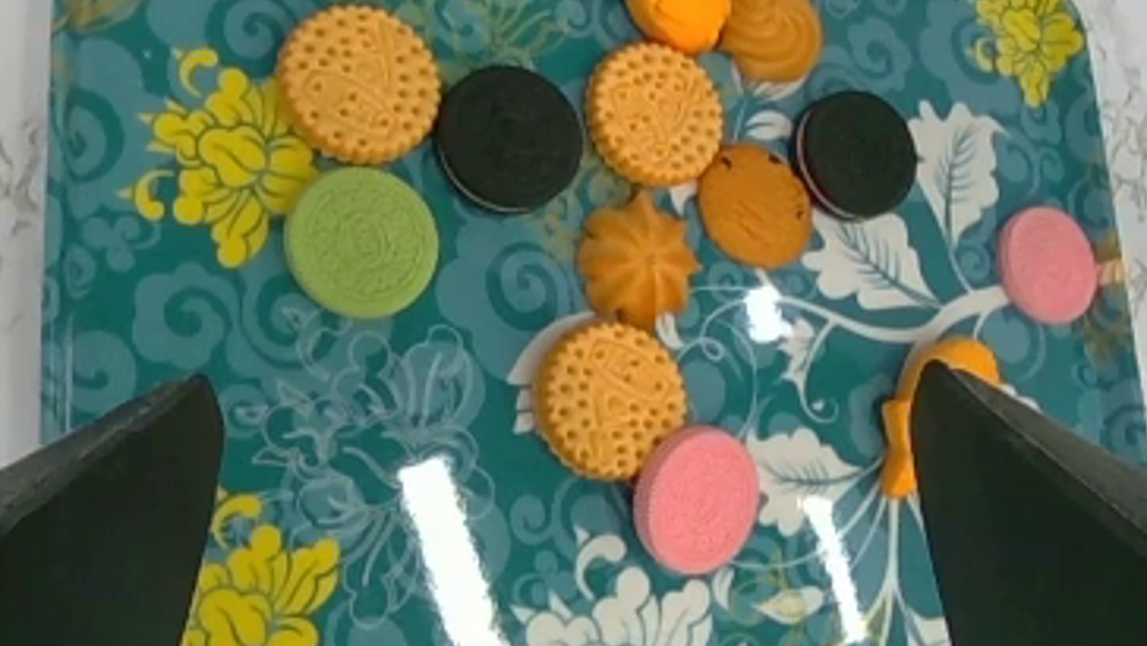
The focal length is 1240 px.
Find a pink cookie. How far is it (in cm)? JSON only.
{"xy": [697, 483], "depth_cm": 37.3}
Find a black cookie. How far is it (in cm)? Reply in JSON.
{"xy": [508, 130], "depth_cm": 37.6}
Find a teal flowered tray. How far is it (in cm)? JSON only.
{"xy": [433, 609], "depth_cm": 34.9}
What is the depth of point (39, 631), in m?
0.10
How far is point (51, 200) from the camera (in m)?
0.32
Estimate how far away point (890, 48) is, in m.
0.46
